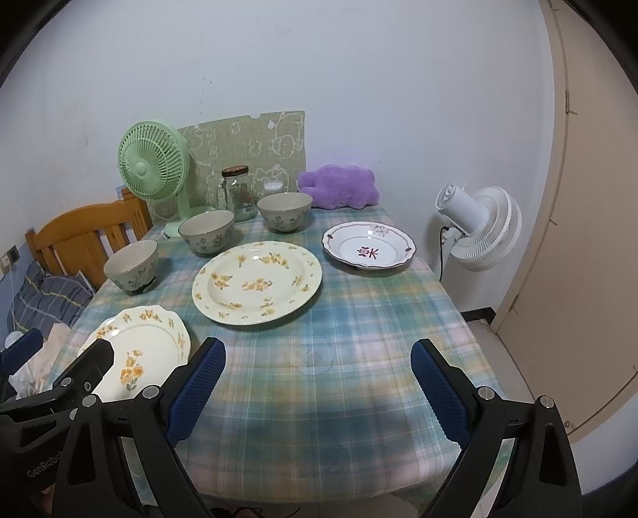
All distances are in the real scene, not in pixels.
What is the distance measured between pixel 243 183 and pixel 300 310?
38.7 cm

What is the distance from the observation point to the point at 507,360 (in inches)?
37.48

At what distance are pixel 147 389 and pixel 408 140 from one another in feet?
2.635

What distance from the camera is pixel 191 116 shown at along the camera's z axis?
54.1cm

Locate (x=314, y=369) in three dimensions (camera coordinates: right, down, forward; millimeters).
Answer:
(-3, 112, 272)

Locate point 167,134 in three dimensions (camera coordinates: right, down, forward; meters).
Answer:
(-0.324, -0.301, 0.397)

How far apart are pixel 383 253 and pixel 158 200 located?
0.547 m

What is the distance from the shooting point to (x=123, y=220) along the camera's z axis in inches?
25.80

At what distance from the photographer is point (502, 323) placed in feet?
3.439

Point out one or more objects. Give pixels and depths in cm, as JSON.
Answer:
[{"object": "table", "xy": [359, 318], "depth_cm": 33.5}]

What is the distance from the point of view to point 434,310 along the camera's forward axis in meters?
0.339

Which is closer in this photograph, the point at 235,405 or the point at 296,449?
the point at 296,449

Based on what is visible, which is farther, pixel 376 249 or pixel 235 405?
pixel 376 249

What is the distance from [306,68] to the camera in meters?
0.498

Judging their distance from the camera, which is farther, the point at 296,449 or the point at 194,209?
the point at 194,209

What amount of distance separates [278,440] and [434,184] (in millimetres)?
826

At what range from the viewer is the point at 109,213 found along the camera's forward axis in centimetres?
62.9

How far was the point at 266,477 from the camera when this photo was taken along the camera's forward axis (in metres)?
0.166
